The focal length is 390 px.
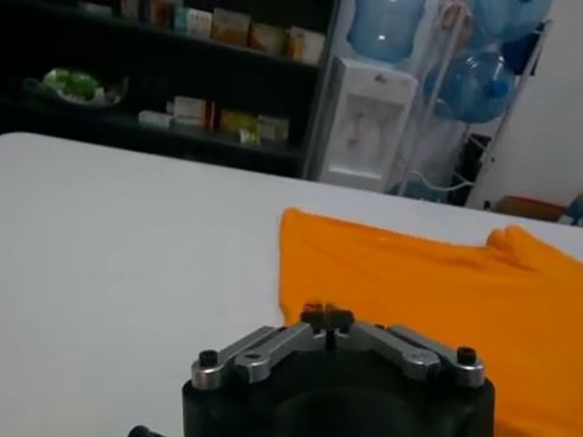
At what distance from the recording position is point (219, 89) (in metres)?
1.82

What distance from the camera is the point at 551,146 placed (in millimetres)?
2026

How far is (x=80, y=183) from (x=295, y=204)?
0.29 m

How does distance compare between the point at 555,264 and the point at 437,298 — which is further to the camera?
the point at 555,264

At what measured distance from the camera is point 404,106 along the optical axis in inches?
60.24

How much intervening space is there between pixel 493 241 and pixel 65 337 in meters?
0.55

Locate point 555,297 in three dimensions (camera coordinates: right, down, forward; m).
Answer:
(0.341, 0.102, 0.486)

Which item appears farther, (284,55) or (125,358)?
(284,55)

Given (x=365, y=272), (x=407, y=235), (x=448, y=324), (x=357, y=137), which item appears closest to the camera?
(x=448, y=324)

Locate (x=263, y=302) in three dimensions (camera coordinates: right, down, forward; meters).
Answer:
(-0.028, 0.083, 0.388)

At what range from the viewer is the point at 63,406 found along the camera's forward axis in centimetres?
26.7

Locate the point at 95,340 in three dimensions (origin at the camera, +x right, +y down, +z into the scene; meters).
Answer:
(-0.157, 0.098, 0.317)

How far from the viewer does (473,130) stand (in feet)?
6.35

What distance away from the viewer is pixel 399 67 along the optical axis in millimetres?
1578

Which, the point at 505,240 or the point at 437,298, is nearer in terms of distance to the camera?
the point at 437,298

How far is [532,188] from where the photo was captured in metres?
2.15

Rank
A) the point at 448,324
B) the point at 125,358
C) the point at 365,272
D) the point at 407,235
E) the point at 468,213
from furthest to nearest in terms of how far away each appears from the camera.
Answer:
the point at 468,213 → the point at 407,235 → the point at 365,272 → the point at 448,324 → the point at 125,358

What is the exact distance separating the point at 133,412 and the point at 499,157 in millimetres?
2213

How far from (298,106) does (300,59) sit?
1.039 ft

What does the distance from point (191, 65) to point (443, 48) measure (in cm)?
109.0

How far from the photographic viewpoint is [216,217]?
1.655 ft

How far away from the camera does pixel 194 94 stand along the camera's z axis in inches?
72.20

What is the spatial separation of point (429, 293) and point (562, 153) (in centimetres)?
211.9
